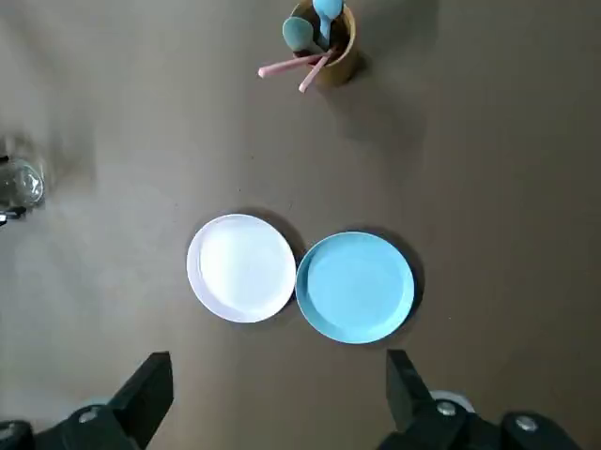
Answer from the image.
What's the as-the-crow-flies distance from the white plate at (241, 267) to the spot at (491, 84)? 0.46 m.
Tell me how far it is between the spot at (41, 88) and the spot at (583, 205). 0.87 m.
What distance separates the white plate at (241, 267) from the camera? 0.60 m.
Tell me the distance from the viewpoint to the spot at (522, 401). 0.57 m.
